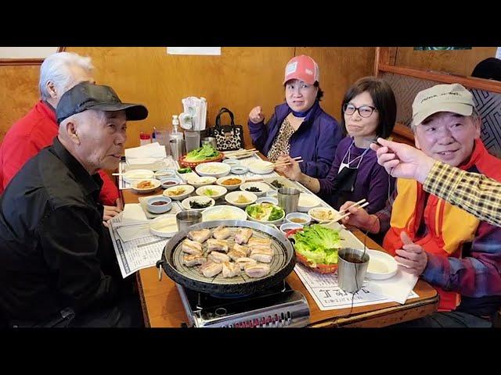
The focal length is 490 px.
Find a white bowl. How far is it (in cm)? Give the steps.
Position in the image: (224, 213)
Opposite edges: (202, 213), (246, 213)
Size in the image = 246 - 202 = 44 px
Real size: about 15.7 cm
Depth = focal length * real size / size in the image = 490 * 15.7 / 44 = 174.8 cm
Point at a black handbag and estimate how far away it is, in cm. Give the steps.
Position in the image: (228, 133)
Opposite edges: (221, 108), (232, 149)
Size in the image = sqrt((232 - 221)^2 + (149 - 108)^2) = 42 px
Real size: about 23.1 cm
Depth = focal length * real size / size in the image = 490 * 23.1 / 42 = 269.5 cm
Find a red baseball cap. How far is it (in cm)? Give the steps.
Position in the image: (302, 69)
Opposite edges: (285, 68), (319, 72)
Size in the image = sqrt((319 - 285)^2 + (72 - 68)^2) = 34 px
Real size: about 16.7 cm
Depth = focal length * real size / size in the image = 490 * 16.7 / 34 = 240.7 cm
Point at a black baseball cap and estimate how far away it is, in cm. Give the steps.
Position in the image: (95, 101)
Opposite edges: (60, 99), (145, 107)
Size in the image = sqrt((145 - 60)^2 + (107 - 99)^2) = 85 px
Real size: about 26.9 cm
Depth = focal length * real size / size in the image = 490 * 26.9 / 85 = 155.1 cm
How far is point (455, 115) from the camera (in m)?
1.499
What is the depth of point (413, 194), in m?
1.656
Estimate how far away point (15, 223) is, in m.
1.406
